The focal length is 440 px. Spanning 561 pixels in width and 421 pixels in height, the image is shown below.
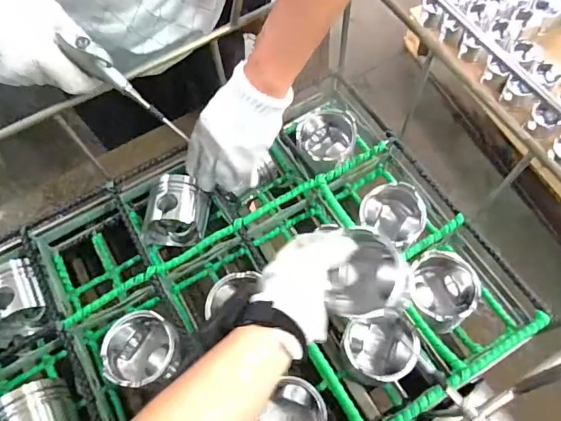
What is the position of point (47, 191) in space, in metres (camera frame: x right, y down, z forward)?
(-0.374, -0.031, 0.717)

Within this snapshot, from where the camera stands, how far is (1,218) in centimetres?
69.9

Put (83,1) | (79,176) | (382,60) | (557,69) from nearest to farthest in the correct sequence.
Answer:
1. (83,1)
2. (79,176)
3. (557,69)
4. (382,60)

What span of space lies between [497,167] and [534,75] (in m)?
0.302

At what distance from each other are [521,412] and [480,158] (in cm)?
94.1

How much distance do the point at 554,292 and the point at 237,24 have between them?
4.289 feet

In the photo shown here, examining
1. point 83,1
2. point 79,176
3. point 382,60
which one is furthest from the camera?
point 382,60

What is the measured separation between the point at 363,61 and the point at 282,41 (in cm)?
123.6

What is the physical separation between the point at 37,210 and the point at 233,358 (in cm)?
49.5

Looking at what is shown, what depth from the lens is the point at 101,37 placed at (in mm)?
589

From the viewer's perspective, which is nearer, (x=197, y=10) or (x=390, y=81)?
(x=197, y=10)

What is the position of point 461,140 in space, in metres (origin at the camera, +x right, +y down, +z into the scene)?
(0.630, -0.242, 1.529)

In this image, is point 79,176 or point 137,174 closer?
point 137,174

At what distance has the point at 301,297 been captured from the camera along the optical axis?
0.443m

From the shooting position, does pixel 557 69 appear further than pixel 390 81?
No

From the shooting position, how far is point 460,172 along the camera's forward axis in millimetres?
1570

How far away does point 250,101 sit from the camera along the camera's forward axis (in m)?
0.510

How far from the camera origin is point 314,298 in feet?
1.467

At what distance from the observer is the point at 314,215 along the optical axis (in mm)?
708

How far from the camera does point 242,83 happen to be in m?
0.509

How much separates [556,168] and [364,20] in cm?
79.5

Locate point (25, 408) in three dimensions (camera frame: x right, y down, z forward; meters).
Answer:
(-0.309, 0.240, 0.540)

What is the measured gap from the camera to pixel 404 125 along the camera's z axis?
1.651 metres
